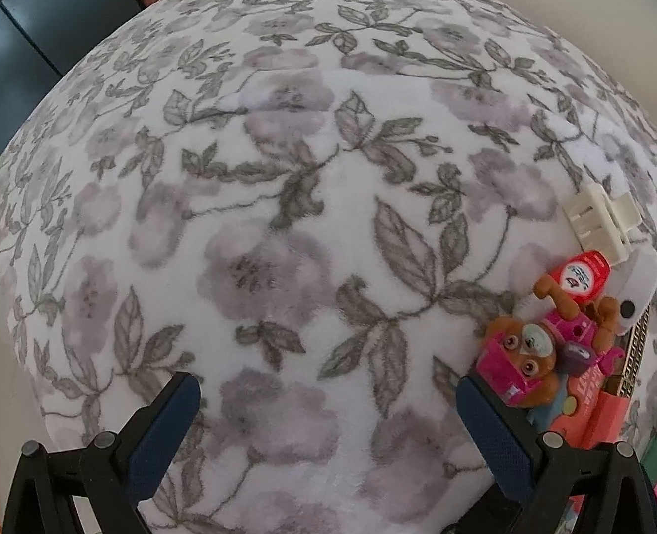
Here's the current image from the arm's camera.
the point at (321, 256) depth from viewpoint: 16.1 centimetres
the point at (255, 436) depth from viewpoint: 13.5 centimetres
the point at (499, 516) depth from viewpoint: 9.3 centimetres
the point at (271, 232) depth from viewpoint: 16.7 centimetres
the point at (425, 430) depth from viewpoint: 13.1 centimetres
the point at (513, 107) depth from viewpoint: 17.1 centimetres
